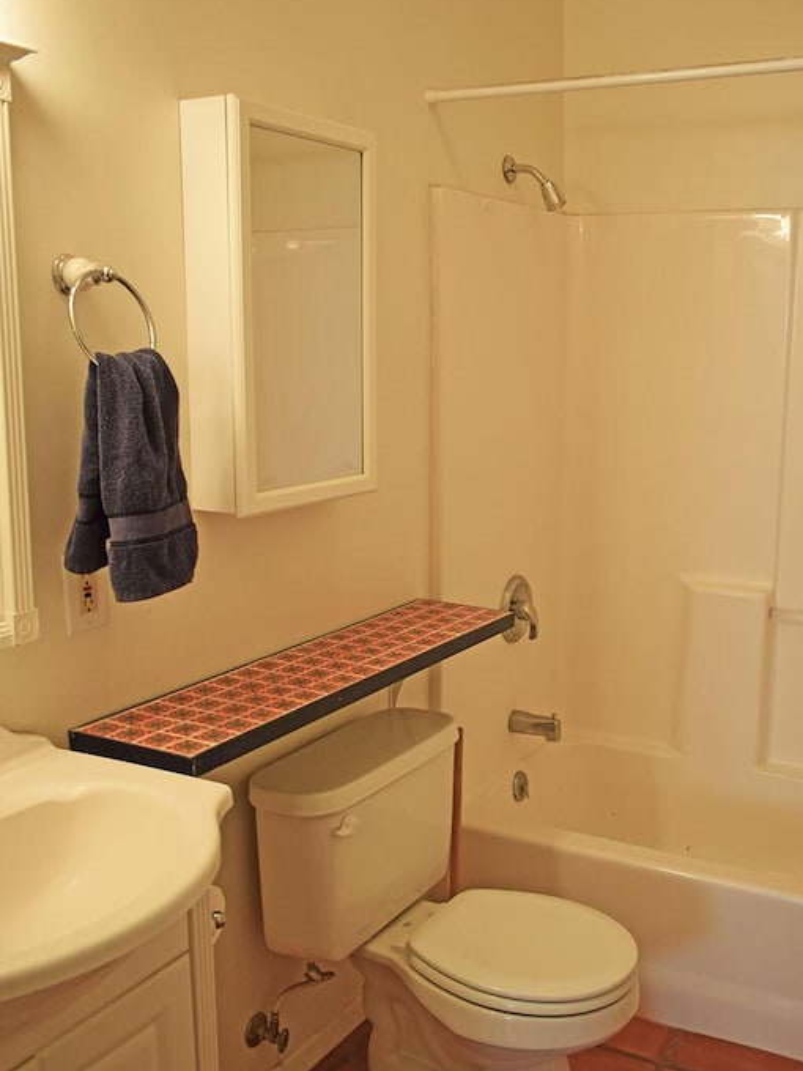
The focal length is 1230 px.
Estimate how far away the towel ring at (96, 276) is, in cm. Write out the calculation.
Opposite edges: (56, 258), (95, 360)
Actual size ≈ 15.2 cm
Size in the image = √((95 − 56)² + (360 − 258)²) = 109 px
Depth = focal length × actual size ÷ size in the image = 1230 × 15.2 ÷ 109 = 171.5 cm
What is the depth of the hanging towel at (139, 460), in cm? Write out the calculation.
Opposite edges: (132, 350), (132, 604)
Actual size ≈ 34.9 cm
Size in the image = 604 − 350 = 254 px
Depth = focal length × actual size ÷ size in the image = 1230 × 34.9 ÷ 254 = 169.0 cm
